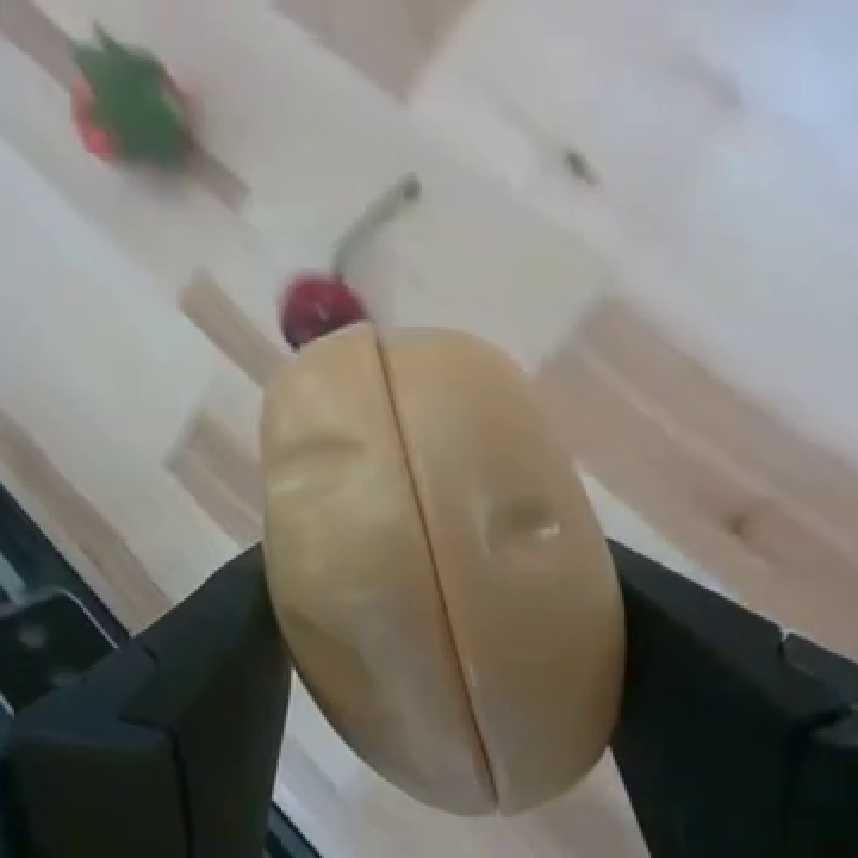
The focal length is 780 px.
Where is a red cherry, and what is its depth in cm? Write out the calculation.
Position in the image: (322, 308)
Endpoints: (281, 318), (352, 289)
Apparent size = sqrt((352 - 281)**2 + (318 - 289)**2) = 77 px
True size ~ 2.0 cm
Depth = focal length * true size / apparent size = 780 * 2.0 / 77 = 20.3 cm
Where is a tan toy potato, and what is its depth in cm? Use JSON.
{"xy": [439, 561], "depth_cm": 7.4}
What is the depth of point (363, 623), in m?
0.076
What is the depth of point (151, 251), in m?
0.246
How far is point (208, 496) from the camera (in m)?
0.243
